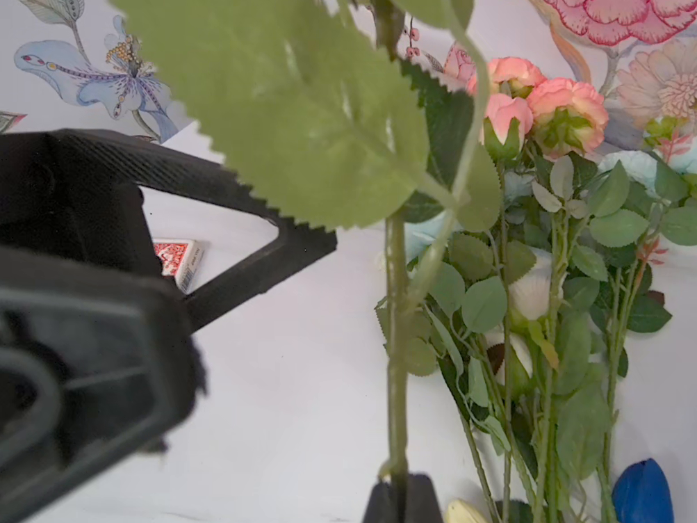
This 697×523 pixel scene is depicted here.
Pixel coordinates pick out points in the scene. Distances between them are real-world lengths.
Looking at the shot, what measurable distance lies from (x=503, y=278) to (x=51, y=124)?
1.787 feet

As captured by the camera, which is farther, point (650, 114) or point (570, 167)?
point (650, 114)

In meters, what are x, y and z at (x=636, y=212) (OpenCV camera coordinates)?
(0.243, -0.039, 0.368)

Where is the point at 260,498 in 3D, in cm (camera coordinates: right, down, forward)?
(-6.3, 16.3, 35.6)

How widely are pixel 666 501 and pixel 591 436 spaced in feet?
0.172

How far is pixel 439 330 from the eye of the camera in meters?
0.341

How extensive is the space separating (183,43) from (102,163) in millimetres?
82

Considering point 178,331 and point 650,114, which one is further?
point 650,114

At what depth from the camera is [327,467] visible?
0.359m

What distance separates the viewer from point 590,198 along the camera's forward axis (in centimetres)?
36.4

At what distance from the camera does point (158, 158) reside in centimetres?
12.8

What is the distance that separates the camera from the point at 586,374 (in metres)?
0.316

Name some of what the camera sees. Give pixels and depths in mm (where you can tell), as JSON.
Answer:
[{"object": "long leafy stem", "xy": [396, 355]}, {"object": "blue tulip", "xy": [641, 496], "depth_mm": 278}]

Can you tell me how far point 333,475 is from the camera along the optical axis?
355 mm

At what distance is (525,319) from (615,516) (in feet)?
0.426

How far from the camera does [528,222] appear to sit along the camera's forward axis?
39.4 cm

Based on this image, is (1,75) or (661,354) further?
(1,75)

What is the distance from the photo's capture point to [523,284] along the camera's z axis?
1.094ft
